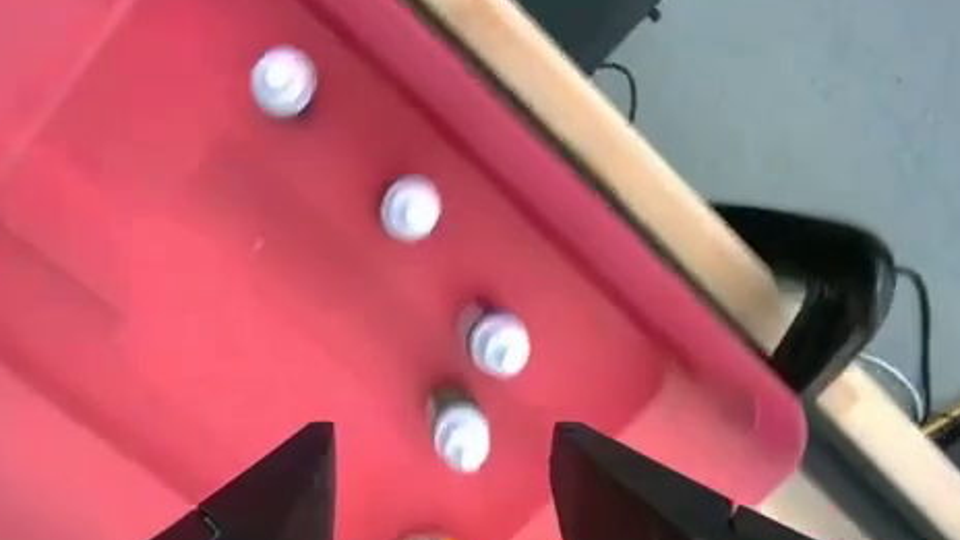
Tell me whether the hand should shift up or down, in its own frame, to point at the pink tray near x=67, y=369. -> Down.
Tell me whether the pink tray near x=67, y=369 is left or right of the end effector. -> Left.
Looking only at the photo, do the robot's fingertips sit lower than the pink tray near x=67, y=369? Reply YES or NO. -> YES.
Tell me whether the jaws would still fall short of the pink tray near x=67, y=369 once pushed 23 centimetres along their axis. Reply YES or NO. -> NO.
